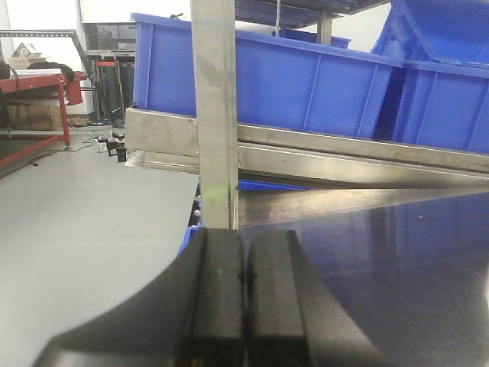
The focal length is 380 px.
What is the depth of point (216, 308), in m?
0.080
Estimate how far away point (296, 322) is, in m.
0.074
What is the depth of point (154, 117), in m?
0.629
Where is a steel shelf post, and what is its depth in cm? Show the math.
Pixel: (215, 115)
Endpoints: (196, 115), (236, 114)
Size in the image = sqrt((236 - 196)^2 + (115 - 114)^2) = 40 px
Real size: about 6.2 cm
Depth = focal length * real size / size in the image = 380 * 6.2 / 40 = 58.9 cm
